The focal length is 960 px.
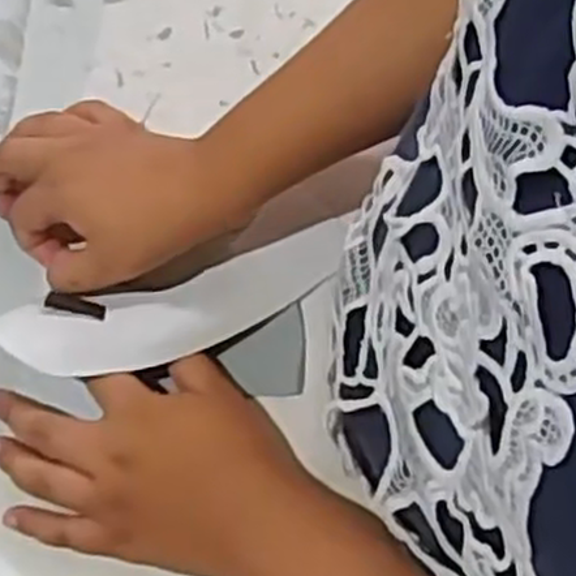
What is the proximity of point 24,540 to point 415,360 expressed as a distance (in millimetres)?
259

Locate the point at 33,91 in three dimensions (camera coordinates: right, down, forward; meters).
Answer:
(-0.140, -0.110, 0.535)

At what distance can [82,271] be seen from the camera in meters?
0.47

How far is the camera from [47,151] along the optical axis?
0.48 metres

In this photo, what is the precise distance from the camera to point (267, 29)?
534 mm

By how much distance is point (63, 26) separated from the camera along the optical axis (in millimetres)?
545

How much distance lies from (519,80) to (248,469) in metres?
0.26

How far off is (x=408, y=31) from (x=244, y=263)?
15.3cm

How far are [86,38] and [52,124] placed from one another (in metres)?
0.07

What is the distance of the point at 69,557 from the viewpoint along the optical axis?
47.4cm

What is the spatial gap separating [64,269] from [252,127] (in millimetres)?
113

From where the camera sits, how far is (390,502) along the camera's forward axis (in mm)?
321

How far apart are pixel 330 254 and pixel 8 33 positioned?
22.4 cm

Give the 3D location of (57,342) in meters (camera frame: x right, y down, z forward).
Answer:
(-0.106, 0.023, 0.470)

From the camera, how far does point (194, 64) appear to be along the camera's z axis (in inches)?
20.98

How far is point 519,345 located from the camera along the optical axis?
0.23m

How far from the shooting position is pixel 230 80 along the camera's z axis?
0.53 meters

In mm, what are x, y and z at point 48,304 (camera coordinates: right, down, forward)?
(-113, 6, 479)
